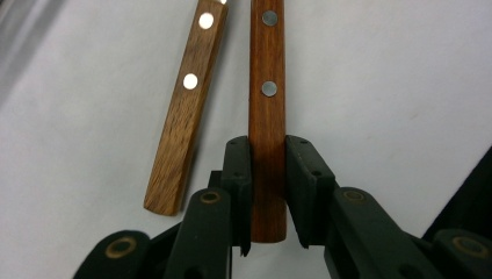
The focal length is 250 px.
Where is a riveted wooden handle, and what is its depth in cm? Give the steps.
Position in the image: (174, 149)
Edges: (171, 102), (201, 110)
Apparent span = √((201 − 171)² + (110 − 102)²) = 31 px
True span ≈ 1.4 cm
Depth = focal length × true span ÷ apparent span = 250 × 1.4 ÷ 31 = 11.3 cm
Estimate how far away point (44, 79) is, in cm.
12.8
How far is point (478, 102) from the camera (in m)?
0.11
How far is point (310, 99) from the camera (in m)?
0.12
